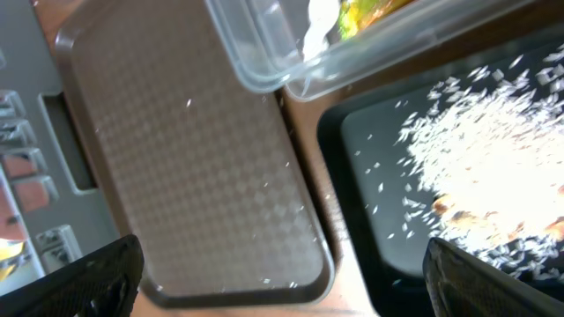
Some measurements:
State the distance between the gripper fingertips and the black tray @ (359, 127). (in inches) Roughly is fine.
Looks like 7 in.
